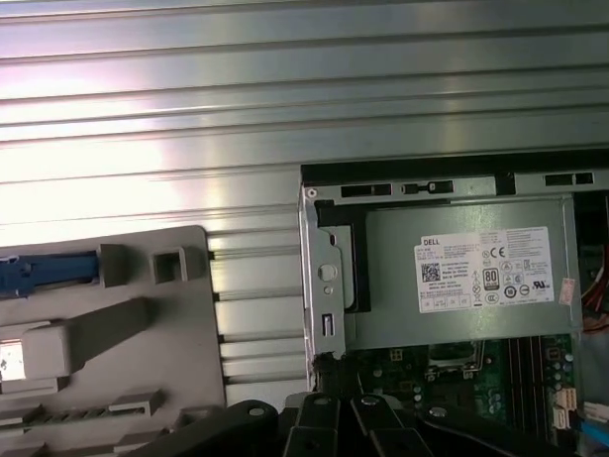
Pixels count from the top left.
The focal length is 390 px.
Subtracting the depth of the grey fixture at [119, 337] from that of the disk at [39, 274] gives -52 mm.
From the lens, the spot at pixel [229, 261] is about 371 mm away.
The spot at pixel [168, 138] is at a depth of 374 mm.
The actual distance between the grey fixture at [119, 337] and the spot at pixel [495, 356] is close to 327 mm.
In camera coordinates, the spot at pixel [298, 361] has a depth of 369 mm.
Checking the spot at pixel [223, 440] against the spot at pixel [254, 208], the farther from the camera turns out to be the spot at pixel [254, 208].
